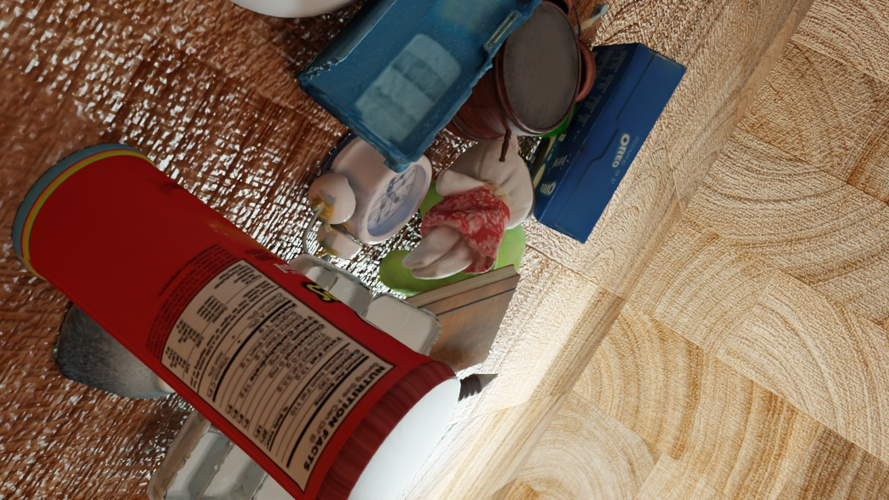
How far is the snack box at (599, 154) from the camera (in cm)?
84.4
